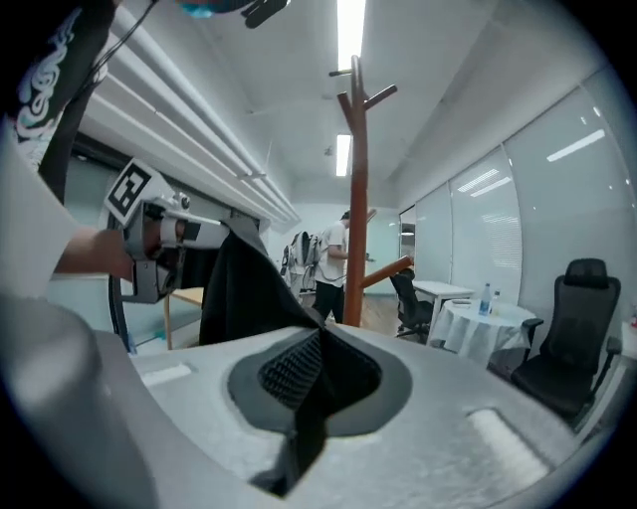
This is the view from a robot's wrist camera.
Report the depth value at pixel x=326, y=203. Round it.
14 ft or so.

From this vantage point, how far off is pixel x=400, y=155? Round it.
10 ft from the camera.

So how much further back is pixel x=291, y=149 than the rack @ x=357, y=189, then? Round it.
Looks like 9 ft.

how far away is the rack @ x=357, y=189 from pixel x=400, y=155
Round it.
Looks like 13 ft.

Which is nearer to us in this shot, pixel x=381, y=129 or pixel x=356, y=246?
Pixel x=356, y=246 is in front.

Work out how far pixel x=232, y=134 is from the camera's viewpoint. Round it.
Roughly 3 ft from the viewpoint.

